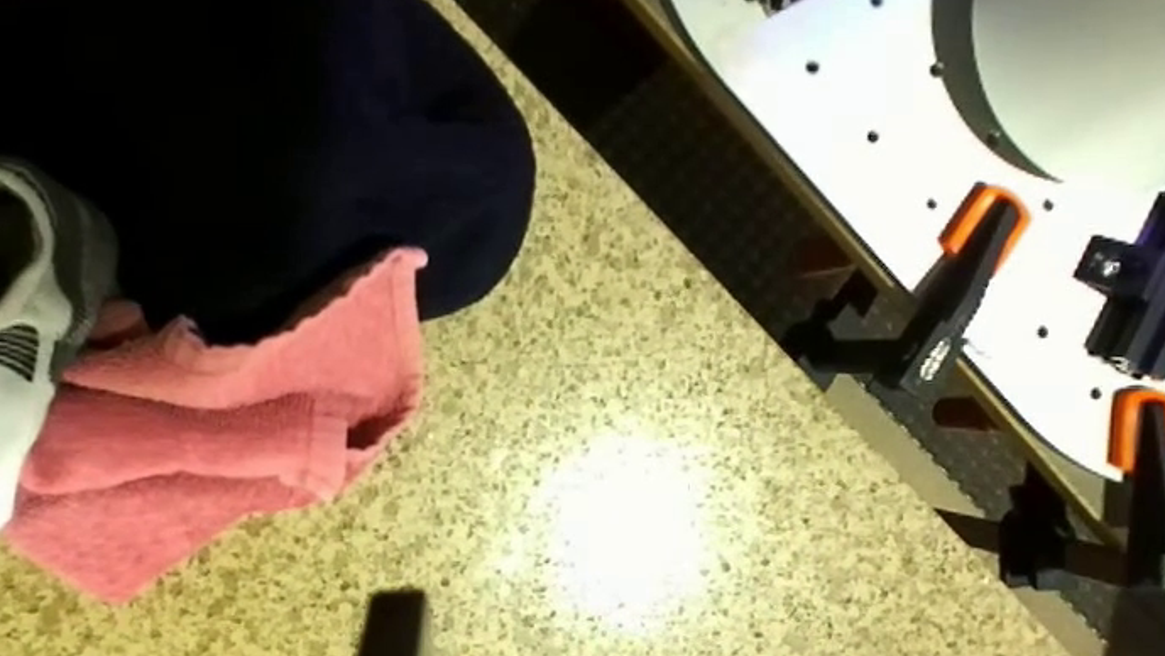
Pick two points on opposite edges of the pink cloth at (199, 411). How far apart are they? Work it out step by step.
True size ≈ 16.7 cm
Edge pixels: (17, 503), (415, 304)
Apparent size = √((415 − 17)² + (503 − 304)²) = 445 px
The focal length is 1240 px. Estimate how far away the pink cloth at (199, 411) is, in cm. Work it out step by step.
Depth = focal length × true size ÷ apparent size = 1240 × 16.7 ÷ 445 = 46.5 cm
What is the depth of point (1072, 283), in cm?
55.6
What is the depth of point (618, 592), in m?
0.54
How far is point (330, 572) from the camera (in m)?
0.52
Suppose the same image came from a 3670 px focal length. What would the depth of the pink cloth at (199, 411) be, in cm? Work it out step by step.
Depth = focal length × true size ÷ apparent size = 3670 × 16.7 ÷ 445 = 137.7 cm
